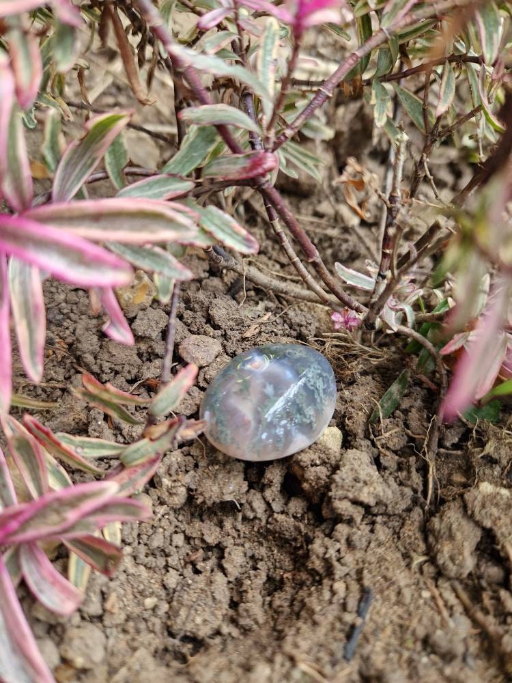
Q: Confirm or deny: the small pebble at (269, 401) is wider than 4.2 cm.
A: No.
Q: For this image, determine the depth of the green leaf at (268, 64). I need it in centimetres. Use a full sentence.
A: From where the picture was taken, the green leaf at (268, 64) is about 21.8 cm away.
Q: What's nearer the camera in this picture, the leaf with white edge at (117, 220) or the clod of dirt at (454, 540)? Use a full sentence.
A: From the camera's viewpoint, the closer of the leaf with white edge at (117, 220) and the clod of dirt at (454, 540) is the leaf with white edge.
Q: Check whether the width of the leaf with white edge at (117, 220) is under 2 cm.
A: Yes.
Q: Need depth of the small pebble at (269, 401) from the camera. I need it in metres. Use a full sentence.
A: The small pebble at (269, 401) is at a depth of 0.244 m.
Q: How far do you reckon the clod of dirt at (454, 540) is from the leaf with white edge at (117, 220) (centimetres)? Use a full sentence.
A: As the crow flies, the clod of dirt at (454, 540) to the leaf with white edge at (117, 220) is 11.7 cm.
